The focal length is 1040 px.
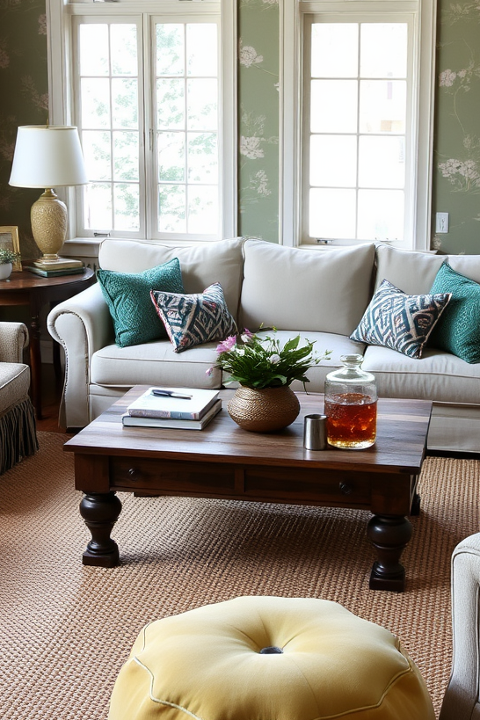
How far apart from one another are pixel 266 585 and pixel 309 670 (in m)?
1.32

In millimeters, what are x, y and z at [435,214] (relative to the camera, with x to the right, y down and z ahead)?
(1037, -767, 5461)

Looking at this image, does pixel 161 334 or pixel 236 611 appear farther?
pixel 161 334

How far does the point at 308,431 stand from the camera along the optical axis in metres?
3.48

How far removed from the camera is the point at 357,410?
11.4ft

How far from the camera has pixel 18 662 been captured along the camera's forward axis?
3.04m

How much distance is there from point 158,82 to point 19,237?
3.90ft

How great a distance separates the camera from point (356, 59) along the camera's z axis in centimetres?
544

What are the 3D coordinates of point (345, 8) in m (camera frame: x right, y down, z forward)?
(0.56, -1.86, 5.37)

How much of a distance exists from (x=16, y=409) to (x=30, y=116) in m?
2.02

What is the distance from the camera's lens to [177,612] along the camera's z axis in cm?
330

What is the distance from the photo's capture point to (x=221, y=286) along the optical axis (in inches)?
201

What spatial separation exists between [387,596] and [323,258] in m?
2.08

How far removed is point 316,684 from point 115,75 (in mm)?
4297

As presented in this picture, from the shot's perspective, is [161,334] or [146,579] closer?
[146,579]

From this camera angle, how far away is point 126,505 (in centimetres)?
420

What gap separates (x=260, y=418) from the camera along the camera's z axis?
3610 millimetres

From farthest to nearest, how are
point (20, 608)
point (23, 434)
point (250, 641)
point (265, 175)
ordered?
point (265, 175) → point (23, 434) → point (20, 608) → point (250, 641)

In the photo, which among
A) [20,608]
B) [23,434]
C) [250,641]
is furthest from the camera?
[23,434]

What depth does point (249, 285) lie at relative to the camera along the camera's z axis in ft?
16.9

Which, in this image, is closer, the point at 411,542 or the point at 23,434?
the point at 411,542

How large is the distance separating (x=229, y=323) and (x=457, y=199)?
1.48 metres

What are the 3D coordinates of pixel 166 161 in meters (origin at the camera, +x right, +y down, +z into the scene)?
(-0.41, -1.11, 5.76)
